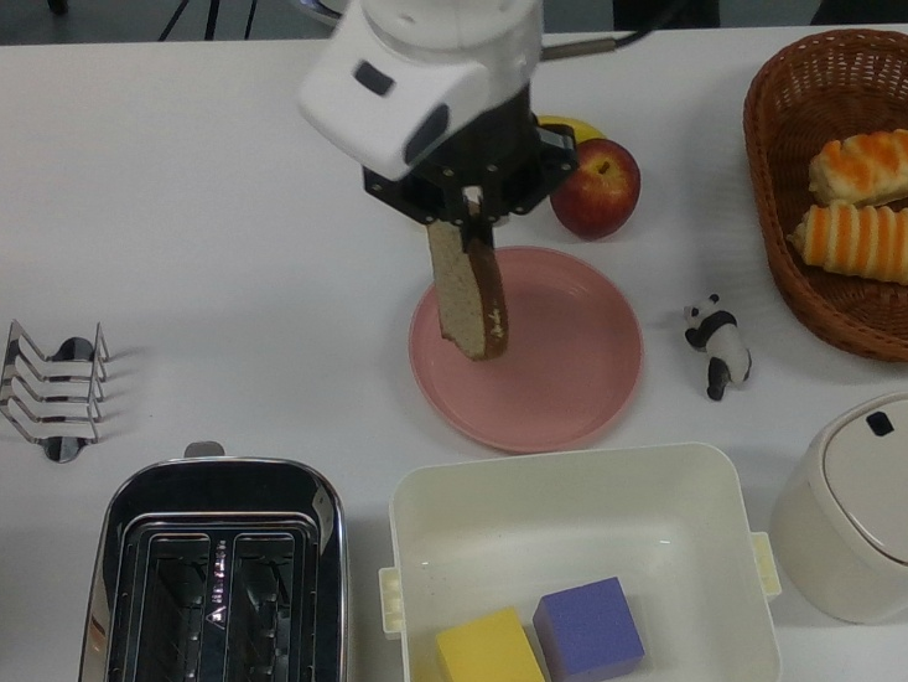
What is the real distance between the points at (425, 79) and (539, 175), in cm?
15.9
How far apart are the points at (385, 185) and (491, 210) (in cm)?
7.1
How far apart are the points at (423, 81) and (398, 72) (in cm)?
1.3
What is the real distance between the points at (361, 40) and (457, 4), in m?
0.06
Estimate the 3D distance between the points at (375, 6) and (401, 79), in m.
0.03
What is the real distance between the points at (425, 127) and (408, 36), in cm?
4.2
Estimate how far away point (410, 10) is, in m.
0.50
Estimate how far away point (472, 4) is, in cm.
49.2
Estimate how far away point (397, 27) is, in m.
0.51
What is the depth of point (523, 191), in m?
0.68
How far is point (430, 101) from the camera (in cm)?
52.0
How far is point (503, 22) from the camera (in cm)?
50.7
